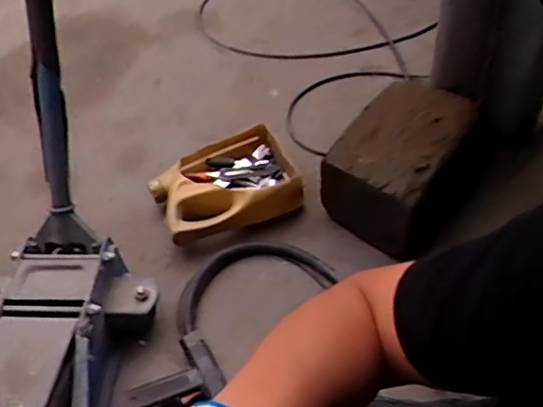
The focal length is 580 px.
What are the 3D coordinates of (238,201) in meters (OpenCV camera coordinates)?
(-0.067, -0.005, 1.167)

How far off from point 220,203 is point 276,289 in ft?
0.69

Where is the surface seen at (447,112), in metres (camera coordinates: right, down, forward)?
(0.345, -0.178, 1.141)

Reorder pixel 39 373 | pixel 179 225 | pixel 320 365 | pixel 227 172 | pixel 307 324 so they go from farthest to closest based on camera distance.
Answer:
pixel 227 172, pixel 179 225, pixel 39 373, pixel 307 324, pixel 320 365

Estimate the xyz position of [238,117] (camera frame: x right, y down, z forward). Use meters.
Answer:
(-0.082, -0.218, 1.469)

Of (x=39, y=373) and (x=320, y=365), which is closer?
(x=320, y=365)

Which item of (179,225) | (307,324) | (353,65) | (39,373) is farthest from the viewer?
(353,65)

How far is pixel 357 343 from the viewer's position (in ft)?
1.24

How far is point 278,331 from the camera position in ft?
1.28

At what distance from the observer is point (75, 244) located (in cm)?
102.8

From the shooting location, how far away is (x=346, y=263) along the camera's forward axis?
3.727 ft

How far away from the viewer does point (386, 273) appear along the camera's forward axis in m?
0.44

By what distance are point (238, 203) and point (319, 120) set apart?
371 millimetres

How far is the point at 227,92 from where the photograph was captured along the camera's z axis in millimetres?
1493

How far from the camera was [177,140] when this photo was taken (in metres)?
1.46

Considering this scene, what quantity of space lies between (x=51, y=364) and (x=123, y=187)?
0.53 metres

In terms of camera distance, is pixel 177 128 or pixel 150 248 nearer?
pixel 150 248

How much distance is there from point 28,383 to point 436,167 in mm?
776

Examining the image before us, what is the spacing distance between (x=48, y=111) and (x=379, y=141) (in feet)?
2.00

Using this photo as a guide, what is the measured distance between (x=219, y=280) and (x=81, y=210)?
0.39 m

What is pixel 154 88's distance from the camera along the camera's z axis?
1537 mm

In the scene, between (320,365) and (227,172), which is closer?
(320,365)

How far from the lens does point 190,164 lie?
1281mm
